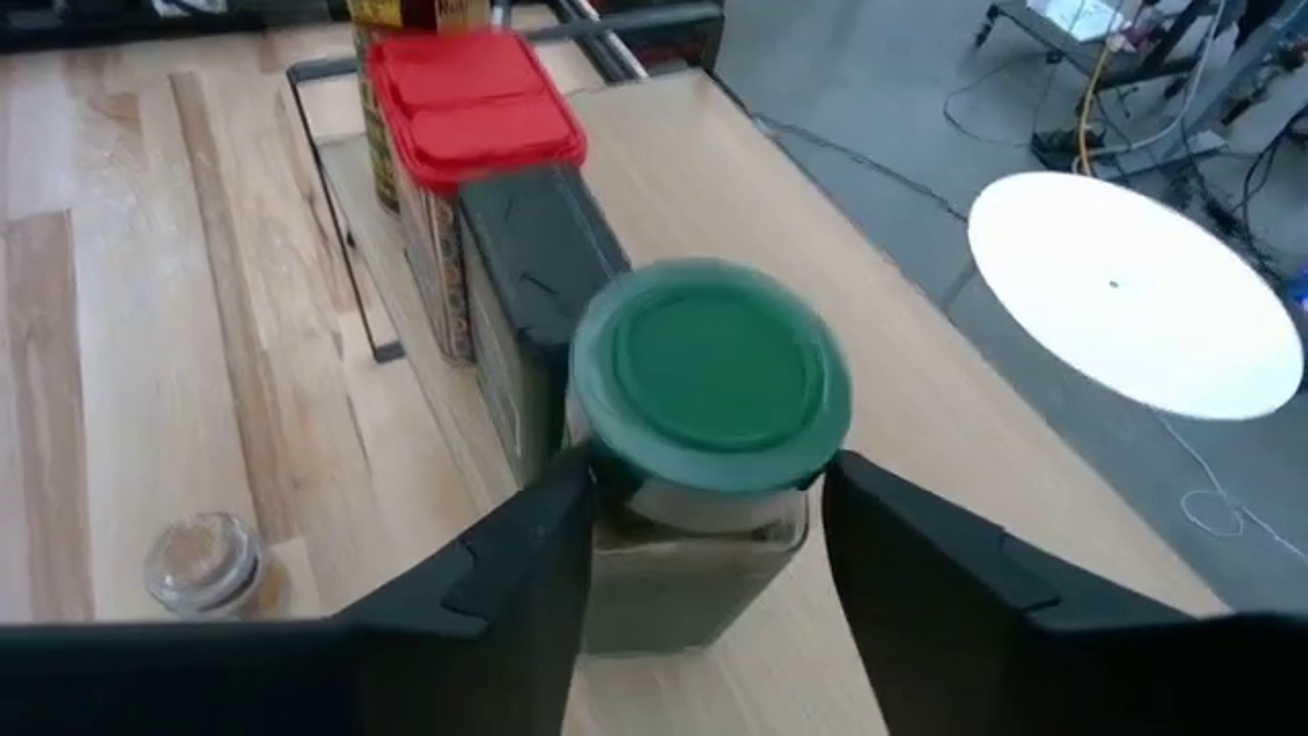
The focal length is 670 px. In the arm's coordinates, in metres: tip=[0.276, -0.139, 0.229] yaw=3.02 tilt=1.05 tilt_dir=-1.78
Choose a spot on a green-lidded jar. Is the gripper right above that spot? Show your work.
Green-lidded jar: at (710, 377)
Where the gripper would land: (715, 484)
Error right in the image ≈ -0.004 m
Error up in the image ≈ 0.010 m
Image right, in the arm's axes = (cos(yaw), sin(yaw)) = (cos(3.02), sin(3.02)) = (-0.993, 0.121)
Image up, in the arm's axes = (-sin(yaw), cos(yaw)) = (-0.121, -0.993)
Move = error right * image right + error up * image up = -0.004 * (-0.993, 0.121) + 0.010 * (-0.121, -0.993) = (0.003, -0.010) m
Target = tip + move = (0.276, -0.139) + (0.003, -0.010) = (0.279, -0.149) m
Distance to move = sqrt(0.003^2 + (-0.010)^2) = 0.010 m
Lined up (within 0.02 m)? 0.010 < 0.02, so yes
